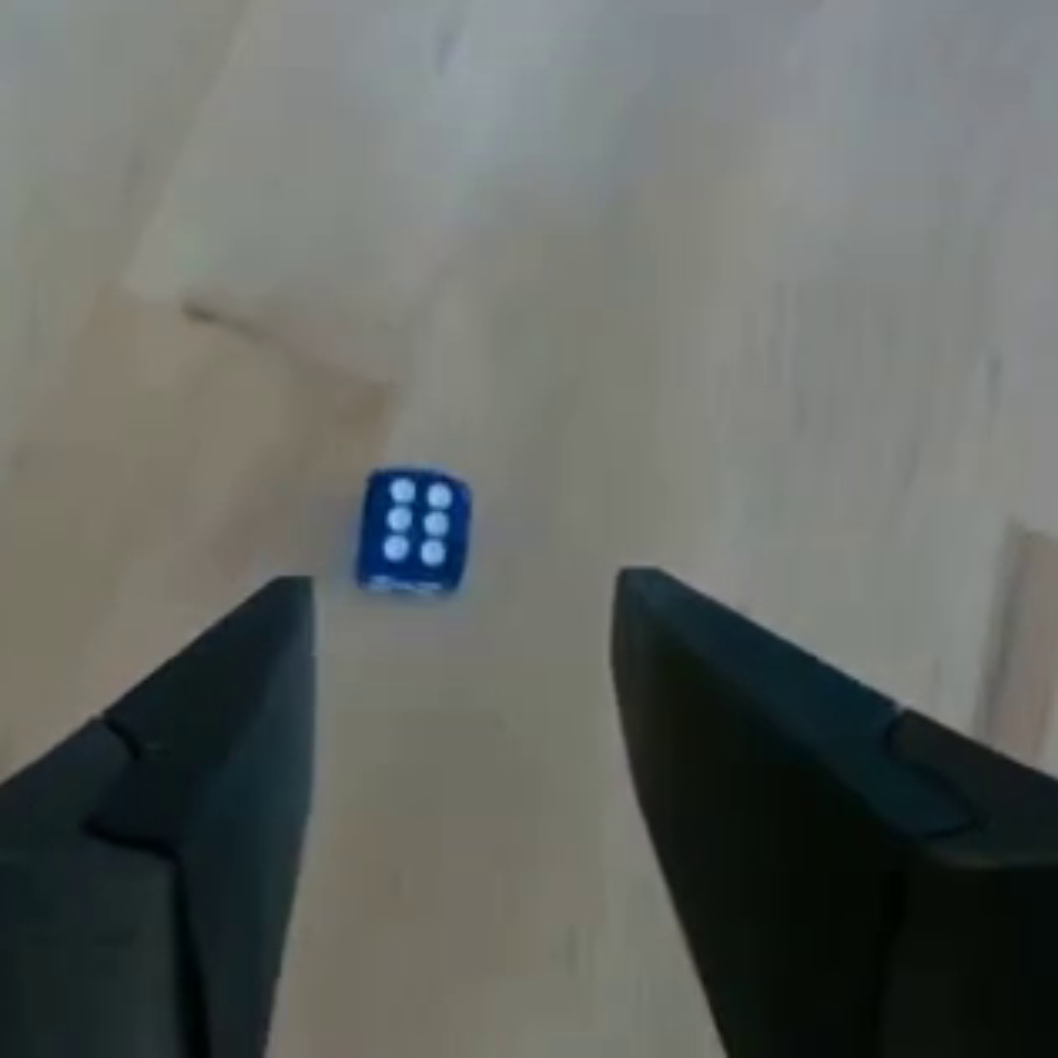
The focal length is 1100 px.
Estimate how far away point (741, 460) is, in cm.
15.5
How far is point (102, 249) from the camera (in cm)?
15.6
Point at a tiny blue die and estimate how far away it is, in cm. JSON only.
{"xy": [413, 517], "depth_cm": 13.6}
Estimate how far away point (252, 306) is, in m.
0.156
